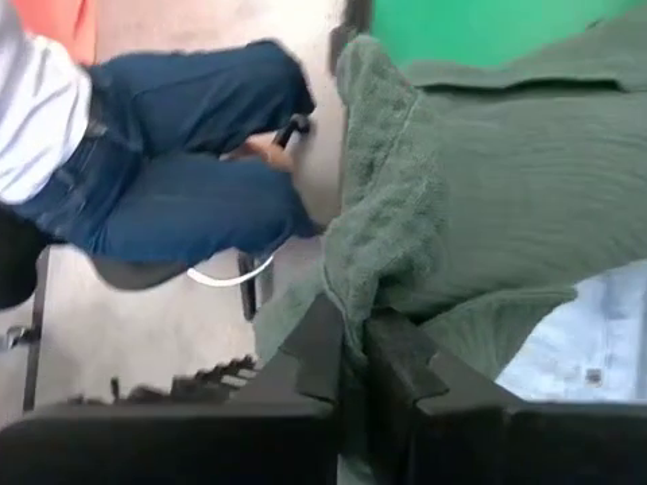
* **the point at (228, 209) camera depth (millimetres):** 742
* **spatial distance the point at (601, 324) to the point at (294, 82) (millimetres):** 672
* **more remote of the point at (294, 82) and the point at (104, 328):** point at (104, 328)
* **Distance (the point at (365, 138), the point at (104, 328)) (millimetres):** 1971
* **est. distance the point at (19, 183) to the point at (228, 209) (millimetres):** 313
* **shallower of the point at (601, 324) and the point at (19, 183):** point at (601, 324)
